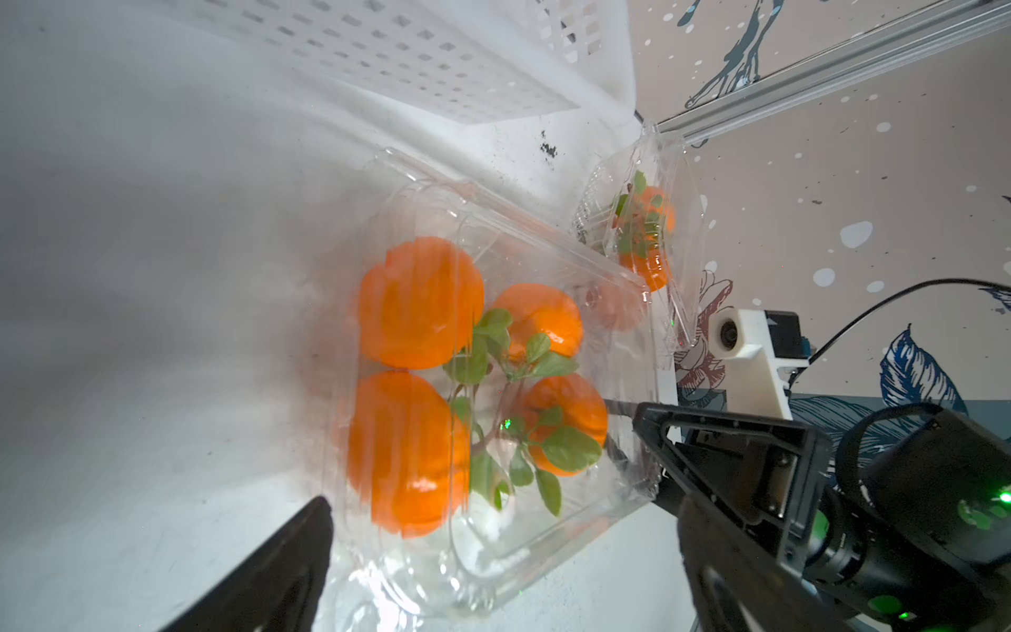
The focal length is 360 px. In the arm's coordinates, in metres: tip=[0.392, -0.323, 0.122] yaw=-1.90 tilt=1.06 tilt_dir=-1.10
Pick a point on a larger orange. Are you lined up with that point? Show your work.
Larger orange: at (408, 442)
Going straight down, the gripper lands at: (390, 479)
Gap right in the picture ≈ 0.005 m
Gap up in the picture ≈ 0.011 m
Picture right, in the arm's axes = (cos(yaw), sin(yaw)) = (cos(-1.90), sin(-1.90)) = (-0.323, -0.946)
Picture up, in the arm's axes = (-sin(yaw), cos(yaw)) = (0.946, -0.323)
Move = gap right · picture right + gap up · picture up = 0.005 · (-0.323, -0.946) + 0.011 · (0.946, -0.323) = (0.009, -0.008) m
Target = tip + move = (0.392, -0.323) + (0.009, -0.008) = (0.401, -0.331) m
Length of the move = √(0.009² + (-0.008)²) = 0.012 m
Lined up (within 0.02 m)? 0.012 < 0.02, so yes
